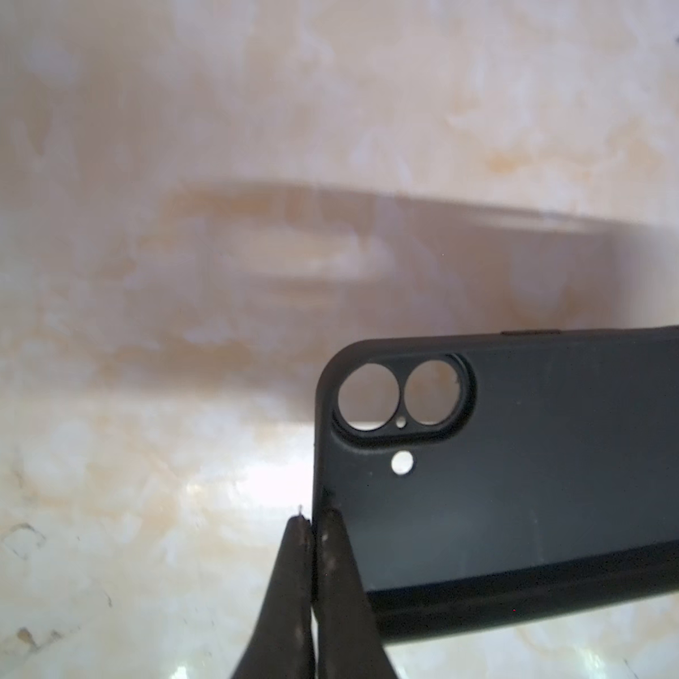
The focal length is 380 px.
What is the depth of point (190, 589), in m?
0.151
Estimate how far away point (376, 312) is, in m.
0.142
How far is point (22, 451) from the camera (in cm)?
13.5
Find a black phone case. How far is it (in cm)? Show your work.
Position in the image: (588, 489)
Endpoints: (545, 331), (561, 612)
Apparent span = √((561 − 545)² + (612 − 331)²) = 281 px
Real span ≈ 7.5 cm
Depth = focal length × real span ÷ apparent span = 380 × 7.5 ÷ 281 = 10.1 cm
